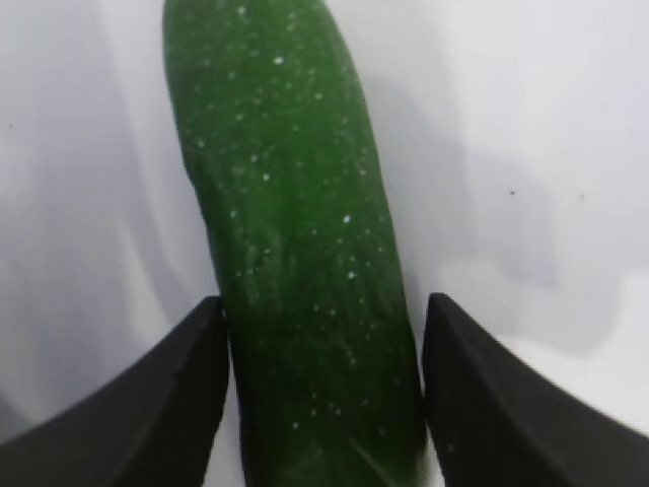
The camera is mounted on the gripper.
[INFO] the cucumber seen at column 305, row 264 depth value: 0.096 m.
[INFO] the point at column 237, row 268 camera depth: 0.099 m.
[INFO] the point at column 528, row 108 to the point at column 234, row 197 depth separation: 0.021 m.
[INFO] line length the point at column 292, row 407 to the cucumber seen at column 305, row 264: 0.029 m.
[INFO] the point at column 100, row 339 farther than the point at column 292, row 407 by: 0.072 m.
